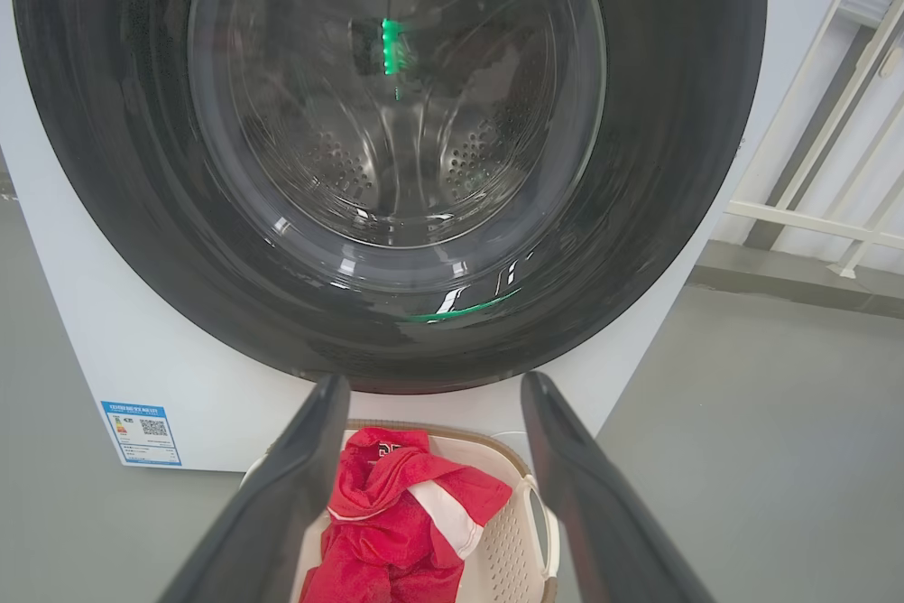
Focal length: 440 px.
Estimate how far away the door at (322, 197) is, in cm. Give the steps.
Real size ≈ 47.7 cm
Endpoints: (79, 197), (714, 197)
Size in pixels = 714 - 79 = 635 px
Depth = focal length × real size / size in pixels = 440 × 47.7 / 635 = 33.1 cm
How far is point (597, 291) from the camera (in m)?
0.38
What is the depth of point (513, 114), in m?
0.35
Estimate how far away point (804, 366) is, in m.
0.99
